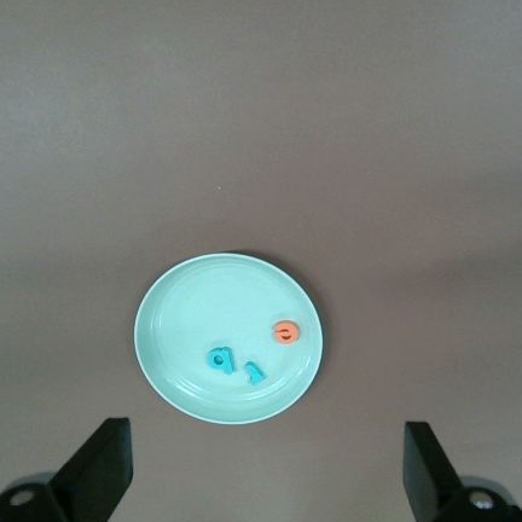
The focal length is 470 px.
the green plate @ (173, 332) lateral offset from jaws:
13 cm to the left
the green plate @ (173, 332) ahead of fingertips along the approach axis:
34 cm
